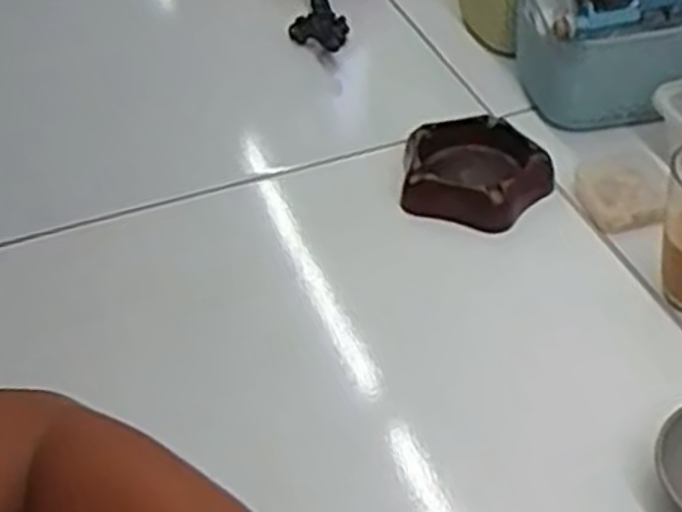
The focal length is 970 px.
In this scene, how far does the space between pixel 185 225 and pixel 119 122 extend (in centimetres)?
76.6

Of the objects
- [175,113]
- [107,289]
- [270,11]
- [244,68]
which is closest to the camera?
[107,289]

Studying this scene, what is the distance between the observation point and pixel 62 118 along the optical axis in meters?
1.44

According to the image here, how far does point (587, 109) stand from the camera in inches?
27.82

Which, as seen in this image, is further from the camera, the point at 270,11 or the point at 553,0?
the point at 270,11

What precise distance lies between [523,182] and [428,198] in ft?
0.22

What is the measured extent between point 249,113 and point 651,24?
72.9cm

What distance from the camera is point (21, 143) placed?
150.7 centimetres

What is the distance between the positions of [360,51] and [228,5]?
0.17m

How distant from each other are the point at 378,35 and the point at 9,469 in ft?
2.36

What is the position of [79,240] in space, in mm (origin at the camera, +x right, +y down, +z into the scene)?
(-188, -11, 688)

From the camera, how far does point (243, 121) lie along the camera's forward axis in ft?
4.38

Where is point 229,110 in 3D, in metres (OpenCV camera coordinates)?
(-0.153, -0.199, 1.322)

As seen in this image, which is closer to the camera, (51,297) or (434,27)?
(51,297)

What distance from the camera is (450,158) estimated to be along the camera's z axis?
706mm

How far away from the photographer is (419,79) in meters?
1.08

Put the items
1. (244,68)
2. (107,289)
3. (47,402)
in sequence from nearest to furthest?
1. (47,402)
2. (107,289)
3. (244,68)

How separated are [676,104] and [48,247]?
0.45 metres

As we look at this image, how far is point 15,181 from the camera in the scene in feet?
5.13

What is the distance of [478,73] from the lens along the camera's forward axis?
3.452 feet

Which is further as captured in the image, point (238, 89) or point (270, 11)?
point (238, 89)

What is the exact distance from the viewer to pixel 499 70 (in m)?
1.04

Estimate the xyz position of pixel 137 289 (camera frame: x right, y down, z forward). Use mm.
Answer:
(-153, 25, 724)
